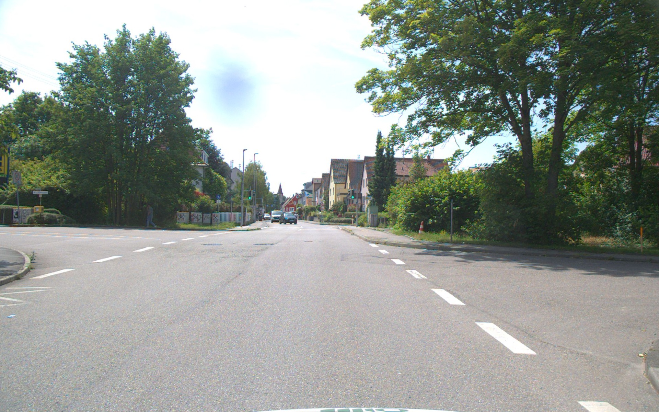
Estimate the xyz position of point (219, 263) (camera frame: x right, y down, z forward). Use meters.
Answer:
(-3.03, 1.51, 14.51)

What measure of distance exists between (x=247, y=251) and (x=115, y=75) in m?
27.8

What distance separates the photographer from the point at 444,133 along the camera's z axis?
2464 cm

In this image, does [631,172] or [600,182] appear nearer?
[600,182]

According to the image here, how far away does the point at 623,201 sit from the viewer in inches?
1031

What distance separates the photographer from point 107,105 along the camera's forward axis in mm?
42814

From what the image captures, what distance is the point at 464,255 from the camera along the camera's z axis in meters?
17.9

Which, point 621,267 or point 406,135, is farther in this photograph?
point 406,135

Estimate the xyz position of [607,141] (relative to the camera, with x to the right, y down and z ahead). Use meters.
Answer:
(12.82, -2.72, 26.12)

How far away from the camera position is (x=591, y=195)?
24.7m

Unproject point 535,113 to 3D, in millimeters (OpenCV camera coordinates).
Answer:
(8347, -3541, 23012)

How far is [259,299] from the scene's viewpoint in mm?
8878

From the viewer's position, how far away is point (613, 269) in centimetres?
1385

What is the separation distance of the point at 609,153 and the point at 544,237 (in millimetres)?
6704

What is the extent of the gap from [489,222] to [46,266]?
17169 mm

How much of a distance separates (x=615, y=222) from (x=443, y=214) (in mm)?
7999

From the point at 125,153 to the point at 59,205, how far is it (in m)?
10.4

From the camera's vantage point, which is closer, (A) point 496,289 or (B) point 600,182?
(A) point 496,289

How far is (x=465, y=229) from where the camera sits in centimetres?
2681

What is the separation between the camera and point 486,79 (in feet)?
74.6

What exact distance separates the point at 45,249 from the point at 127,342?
14.4 metres

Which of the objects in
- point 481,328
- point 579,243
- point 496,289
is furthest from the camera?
point 579,243

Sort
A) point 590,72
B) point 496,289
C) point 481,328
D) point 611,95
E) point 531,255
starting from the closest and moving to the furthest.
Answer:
point 481,328 → point 496,289 → point 611,95 → point 531,255 → point 590,72
